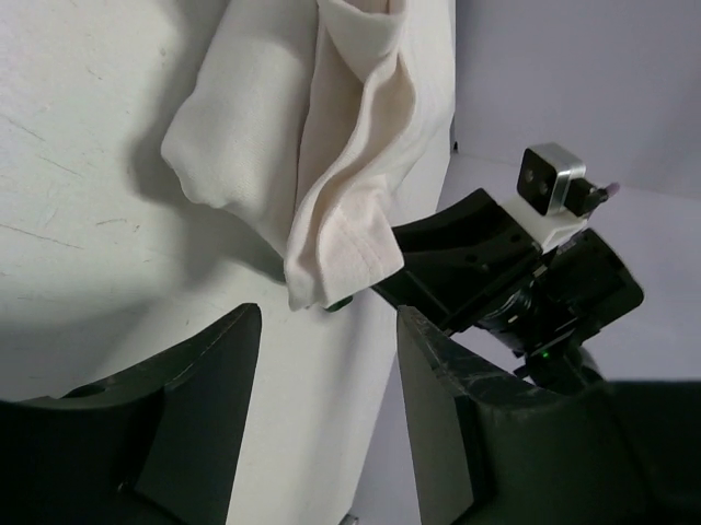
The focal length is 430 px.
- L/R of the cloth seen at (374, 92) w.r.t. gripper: right
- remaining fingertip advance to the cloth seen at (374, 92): 2 in
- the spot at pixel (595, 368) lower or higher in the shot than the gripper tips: lower
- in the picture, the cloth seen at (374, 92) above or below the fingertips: above
